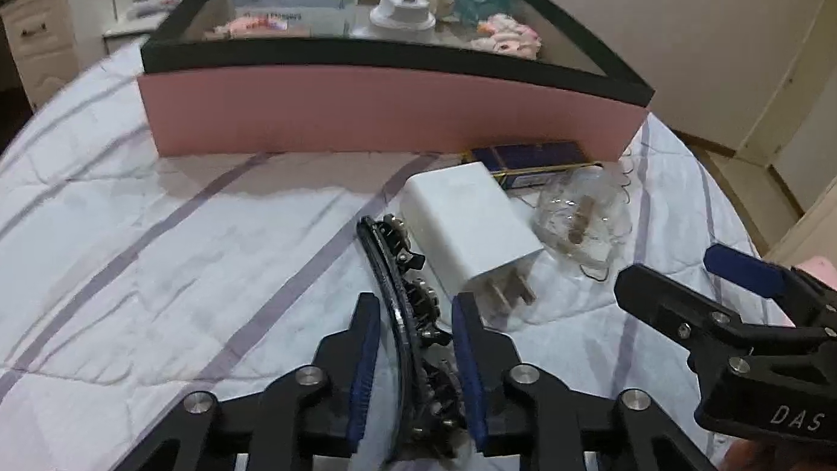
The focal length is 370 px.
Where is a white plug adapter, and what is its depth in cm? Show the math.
Location: (462, 221)
Endpoints: (429, 171), (515, 301)
Size in pixels = √((515 - 429)² + (301 - 171)²) = 156 px
Physical size ≈ 6.3 cm
Distance from the camera = focal length × physical size / size in pixels = 370 × 6.3 / 156 = 14.9 cm
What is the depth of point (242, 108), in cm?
14.6
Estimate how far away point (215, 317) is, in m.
0.110
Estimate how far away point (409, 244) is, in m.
0.143
